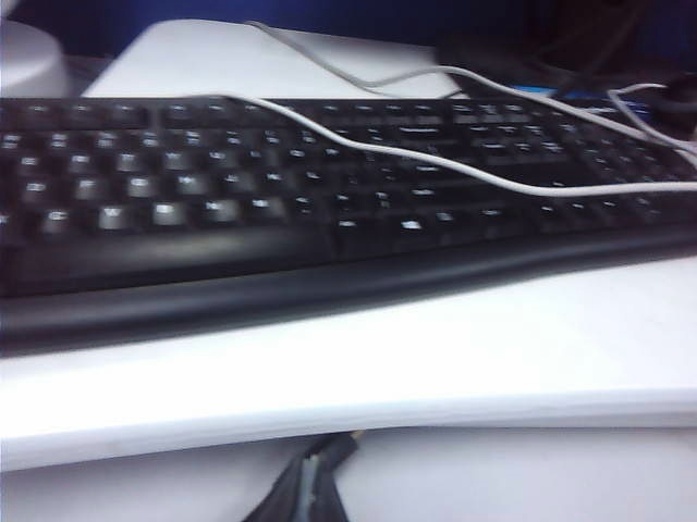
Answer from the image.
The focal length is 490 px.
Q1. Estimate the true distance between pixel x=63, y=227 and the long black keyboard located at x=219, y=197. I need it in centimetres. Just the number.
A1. 5.8

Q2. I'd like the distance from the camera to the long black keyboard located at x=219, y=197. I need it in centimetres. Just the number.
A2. 20.8

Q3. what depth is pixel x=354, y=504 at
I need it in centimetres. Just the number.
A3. 19.4

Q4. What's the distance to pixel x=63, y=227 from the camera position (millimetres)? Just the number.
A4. 185

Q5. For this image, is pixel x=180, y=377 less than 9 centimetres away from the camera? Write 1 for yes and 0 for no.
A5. 0

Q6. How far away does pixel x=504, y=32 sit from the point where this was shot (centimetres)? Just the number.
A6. 52.4

